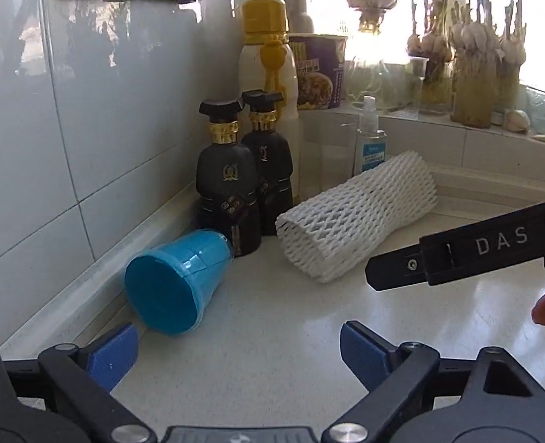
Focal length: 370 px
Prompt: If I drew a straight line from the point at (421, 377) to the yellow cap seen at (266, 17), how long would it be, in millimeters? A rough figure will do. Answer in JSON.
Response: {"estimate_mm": 347}

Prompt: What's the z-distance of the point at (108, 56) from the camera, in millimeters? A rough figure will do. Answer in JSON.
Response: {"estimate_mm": 240}

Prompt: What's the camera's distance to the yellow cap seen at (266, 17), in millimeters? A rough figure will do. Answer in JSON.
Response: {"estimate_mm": 323}

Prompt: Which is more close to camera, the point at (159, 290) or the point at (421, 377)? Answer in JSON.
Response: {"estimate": "point at (421, 377)"}

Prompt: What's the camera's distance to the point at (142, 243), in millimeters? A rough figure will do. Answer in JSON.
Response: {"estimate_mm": 305}

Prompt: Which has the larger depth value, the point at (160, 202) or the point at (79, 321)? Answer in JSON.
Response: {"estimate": "point at (160, 202)"}

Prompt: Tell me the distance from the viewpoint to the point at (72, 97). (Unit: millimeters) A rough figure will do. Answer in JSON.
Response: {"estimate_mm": 212}

